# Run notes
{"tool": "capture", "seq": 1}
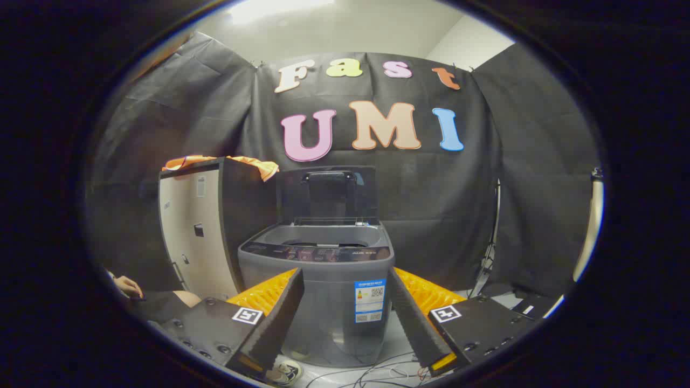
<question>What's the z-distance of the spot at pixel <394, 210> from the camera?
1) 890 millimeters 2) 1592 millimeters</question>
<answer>1</answer>
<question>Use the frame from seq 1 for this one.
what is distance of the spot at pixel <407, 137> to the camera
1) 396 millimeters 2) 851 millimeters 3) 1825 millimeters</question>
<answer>2</answer>
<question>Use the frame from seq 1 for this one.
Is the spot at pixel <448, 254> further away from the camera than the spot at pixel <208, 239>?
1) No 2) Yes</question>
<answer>2</answer>
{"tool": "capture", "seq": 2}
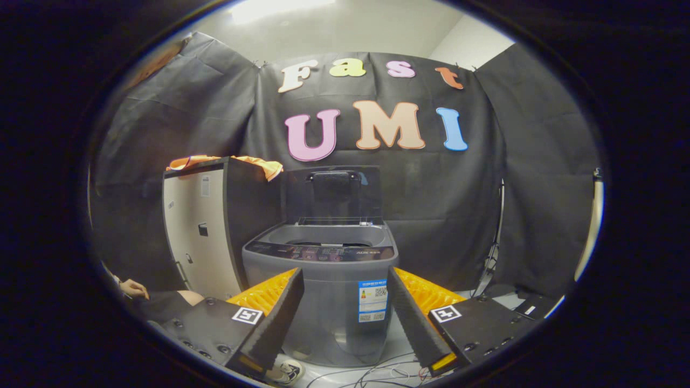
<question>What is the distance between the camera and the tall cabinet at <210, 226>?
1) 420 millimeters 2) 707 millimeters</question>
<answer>1</answer>
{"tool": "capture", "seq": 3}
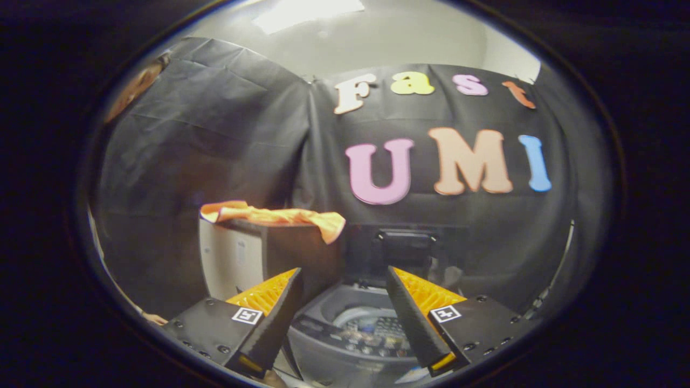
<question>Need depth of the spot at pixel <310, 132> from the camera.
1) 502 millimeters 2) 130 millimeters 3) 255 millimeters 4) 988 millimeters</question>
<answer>4</answer>
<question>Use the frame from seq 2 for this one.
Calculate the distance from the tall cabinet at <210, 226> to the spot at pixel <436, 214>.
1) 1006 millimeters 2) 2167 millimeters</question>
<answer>1</answer>
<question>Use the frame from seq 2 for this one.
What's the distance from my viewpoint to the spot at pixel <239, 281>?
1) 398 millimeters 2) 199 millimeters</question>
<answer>1</answer>
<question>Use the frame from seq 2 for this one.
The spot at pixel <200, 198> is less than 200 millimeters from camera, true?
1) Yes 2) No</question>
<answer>2</answer>
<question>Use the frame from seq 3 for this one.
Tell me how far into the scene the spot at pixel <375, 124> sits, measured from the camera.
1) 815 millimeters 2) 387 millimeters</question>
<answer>1</answer>
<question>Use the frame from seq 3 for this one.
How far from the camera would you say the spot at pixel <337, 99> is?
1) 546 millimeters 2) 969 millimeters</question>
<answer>2</answer>
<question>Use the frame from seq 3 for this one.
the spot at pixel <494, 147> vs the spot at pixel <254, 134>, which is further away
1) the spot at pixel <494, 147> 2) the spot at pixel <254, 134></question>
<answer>2</answer>
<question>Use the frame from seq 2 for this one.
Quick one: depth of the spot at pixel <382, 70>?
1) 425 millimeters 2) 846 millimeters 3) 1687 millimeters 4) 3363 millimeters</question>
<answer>2</answer>
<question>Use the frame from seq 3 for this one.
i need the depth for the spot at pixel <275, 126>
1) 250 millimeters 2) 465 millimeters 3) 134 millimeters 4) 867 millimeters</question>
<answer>4</answer>
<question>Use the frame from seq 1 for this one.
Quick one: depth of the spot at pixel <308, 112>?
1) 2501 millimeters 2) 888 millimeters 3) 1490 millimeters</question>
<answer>2</answer>
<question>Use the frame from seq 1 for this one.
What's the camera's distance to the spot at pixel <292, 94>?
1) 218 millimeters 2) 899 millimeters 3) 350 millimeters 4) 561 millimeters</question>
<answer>2</answer>
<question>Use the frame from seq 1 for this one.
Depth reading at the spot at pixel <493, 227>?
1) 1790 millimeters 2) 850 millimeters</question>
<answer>2</answer>
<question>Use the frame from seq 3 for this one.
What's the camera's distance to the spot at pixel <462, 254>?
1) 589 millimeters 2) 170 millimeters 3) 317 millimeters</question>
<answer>1</answer>
